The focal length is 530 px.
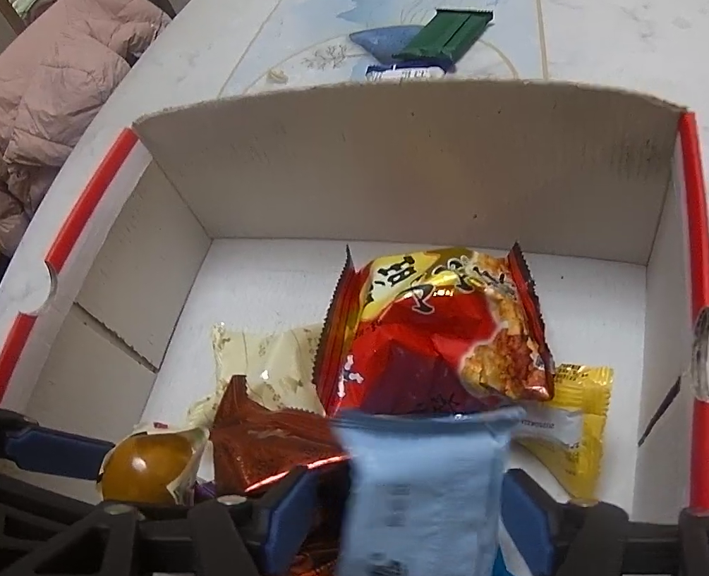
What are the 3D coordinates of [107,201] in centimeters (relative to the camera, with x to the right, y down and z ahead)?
(-13.2, -4.9, 25.7)

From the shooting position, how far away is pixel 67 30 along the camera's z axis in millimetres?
940

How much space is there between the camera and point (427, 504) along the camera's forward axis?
0.126 meters

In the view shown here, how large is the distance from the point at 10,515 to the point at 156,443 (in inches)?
3.58

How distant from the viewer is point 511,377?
0.181 metres

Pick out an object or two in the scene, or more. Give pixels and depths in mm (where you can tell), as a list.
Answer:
- yellow packet [583, 419]: 181 mm
- green bar [449, 32]: 404 mm
- red-and-yellow cracker bag [435, 328]: 192 mm
- blurred light-blue packet [420, 524]: 124 mm
- blue-and-white packet [407, 70]
- wrapped brown egg [145, 462]: 183 mm

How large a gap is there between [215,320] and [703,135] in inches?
13.49

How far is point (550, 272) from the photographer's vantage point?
0.264m

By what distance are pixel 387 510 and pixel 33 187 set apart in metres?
1.187

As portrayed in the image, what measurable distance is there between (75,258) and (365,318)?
15.3 centimetres

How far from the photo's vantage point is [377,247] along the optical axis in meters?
0.304

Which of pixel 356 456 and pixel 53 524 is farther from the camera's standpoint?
pixel 356 456

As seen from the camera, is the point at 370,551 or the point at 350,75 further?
the point at 350,75

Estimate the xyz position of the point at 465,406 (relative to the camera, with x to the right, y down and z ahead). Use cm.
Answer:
(3.9, 4.1, 17.8)

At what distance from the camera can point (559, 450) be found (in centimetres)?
19.2

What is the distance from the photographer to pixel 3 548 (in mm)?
82

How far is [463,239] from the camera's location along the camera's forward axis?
0.284m

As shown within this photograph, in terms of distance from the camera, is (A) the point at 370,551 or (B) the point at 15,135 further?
(B) the point at 15,135
